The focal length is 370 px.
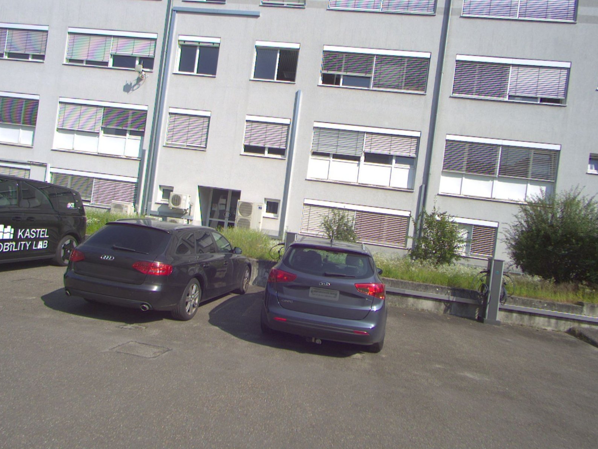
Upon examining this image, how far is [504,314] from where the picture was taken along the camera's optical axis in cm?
914

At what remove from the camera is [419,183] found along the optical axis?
14.8m

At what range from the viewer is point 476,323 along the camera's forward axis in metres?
8.66

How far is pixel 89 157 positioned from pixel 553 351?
1744cm

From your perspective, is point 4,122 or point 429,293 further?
point 4,122

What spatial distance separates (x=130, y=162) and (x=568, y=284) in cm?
1602

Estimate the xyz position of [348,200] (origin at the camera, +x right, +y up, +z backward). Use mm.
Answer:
(1990, 929, -15024)

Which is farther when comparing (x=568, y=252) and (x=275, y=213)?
(x=275, y=213)

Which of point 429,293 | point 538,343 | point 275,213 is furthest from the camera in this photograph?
point 275,213

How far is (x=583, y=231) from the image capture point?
985 cm

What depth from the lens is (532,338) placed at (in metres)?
7.81

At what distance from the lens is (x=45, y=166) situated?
1621cm

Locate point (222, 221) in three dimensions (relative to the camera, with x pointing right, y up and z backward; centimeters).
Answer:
(-358, 14, -1713)

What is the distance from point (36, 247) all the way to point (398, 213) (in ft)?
39.3

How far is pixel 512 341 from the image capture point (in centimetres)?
734

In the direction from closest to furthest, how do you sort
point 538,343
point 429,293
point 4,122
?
point 538,343 → point 429,293 → point 4,122

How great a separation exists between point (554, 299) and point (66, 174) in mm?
18569

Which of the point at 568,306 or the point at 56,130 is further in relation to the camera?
the point at 56,130

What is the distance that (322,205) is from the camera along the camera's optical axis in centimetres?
1515

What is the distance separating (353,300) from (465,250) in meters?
11.7

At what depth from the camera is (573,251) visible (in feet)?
32.2

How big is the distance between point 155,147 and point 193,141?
1.70 metres

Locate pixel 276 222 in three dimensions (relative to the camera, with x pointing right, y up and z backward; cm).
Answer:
(-92, 9, -1521)
